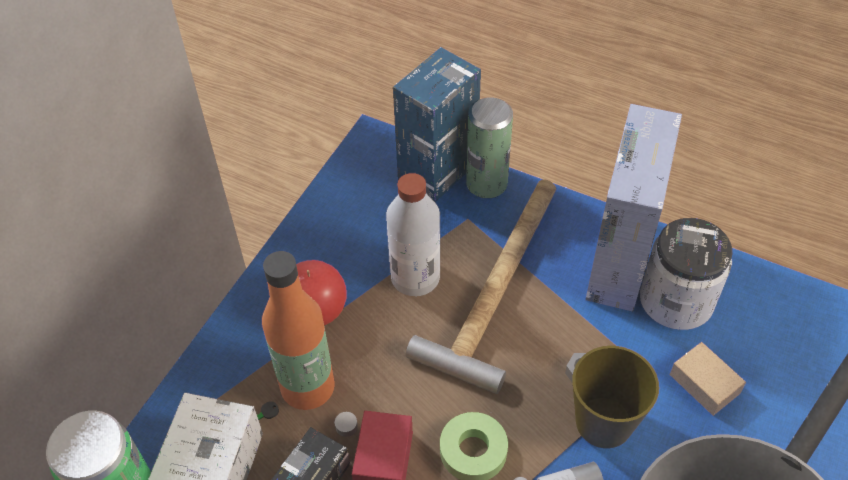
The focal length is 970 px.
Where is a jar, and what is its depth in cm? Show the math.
Location: (94, 450)
Endpoints: (47, 445), (135, 445)
Size in pixels = 135 - 47 = 88 px
True size ≈ 7.7 cm
Depth = focal length × true size / size in pixels = 970 × 7.7 / 88 = 84.9 cm
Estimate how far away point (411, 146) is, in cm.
118.2
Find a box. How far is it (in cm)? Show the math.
Location: (707, 378)
Endpoints: (684, 356), (731, 400)
Size in pixels = √((731 - 684)² + (400 - 356)²) = 64 px
True size ≈ 6.7 cm
Depth = focal length × true size / size in pixels = 970 × 6.7 / 64 = 101.5 cm
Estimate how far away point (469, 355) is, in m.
1.08
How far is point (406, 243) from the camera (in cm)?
106.6
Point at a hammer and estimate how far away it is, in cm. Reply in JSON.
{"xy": [485, 305], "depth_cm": 110.8}
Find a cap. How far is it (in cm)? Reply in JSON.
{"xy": [346, 424], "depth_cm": 103.6}
